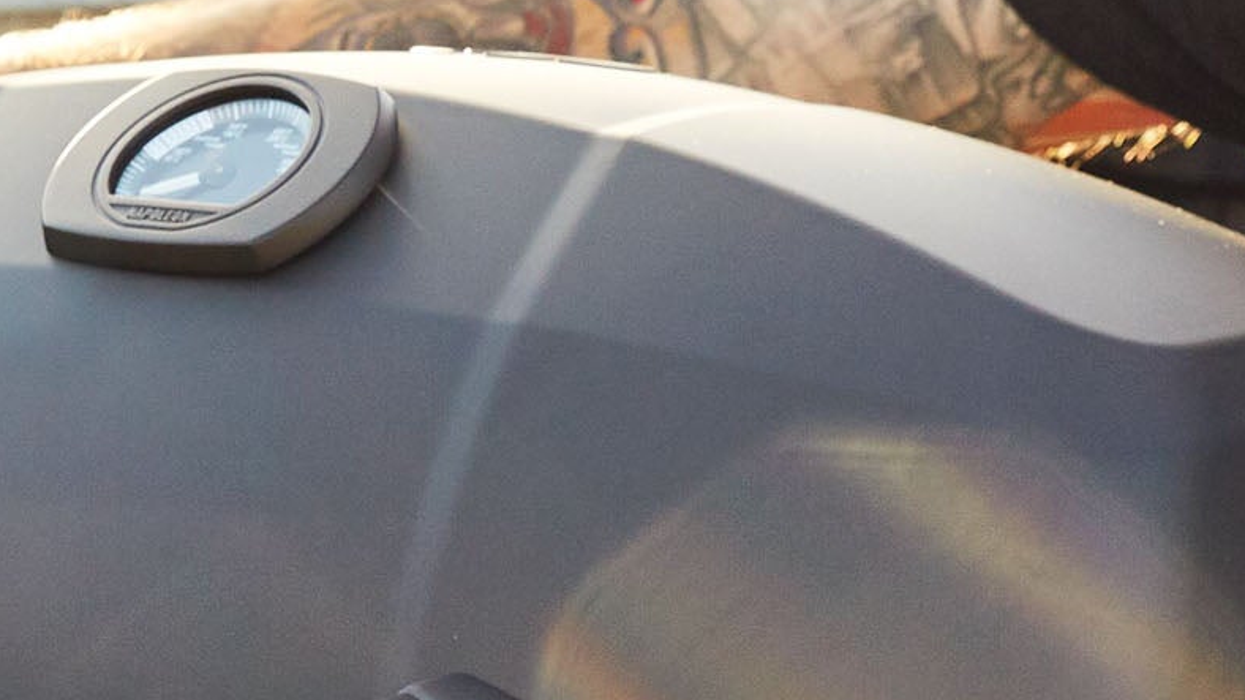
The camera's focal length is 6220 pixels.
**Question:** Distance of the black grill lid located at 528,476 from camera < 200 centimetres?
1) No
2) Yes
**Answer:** 2

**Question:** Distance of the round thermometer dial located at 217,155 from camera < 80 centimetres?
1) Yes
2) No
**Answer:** 2

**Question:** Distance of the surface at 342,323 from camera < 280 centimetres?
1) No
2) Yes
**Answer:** 2

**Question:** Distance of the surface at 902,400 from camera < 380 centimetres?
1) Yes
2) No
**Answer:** 1

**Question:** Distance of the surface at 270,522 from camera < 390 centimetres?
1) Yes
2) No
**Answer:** 1

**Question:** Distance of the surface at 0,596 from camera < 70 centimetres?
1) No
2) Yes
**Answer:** 1

